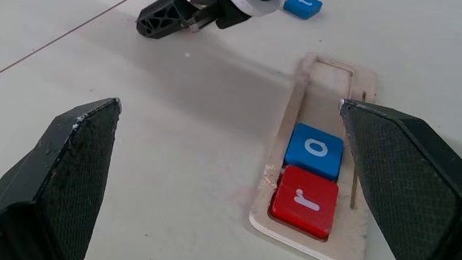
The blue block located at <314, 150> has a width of 3.1 centimeters.
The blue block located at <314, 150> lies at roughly 19.5 centimeters from the camera.
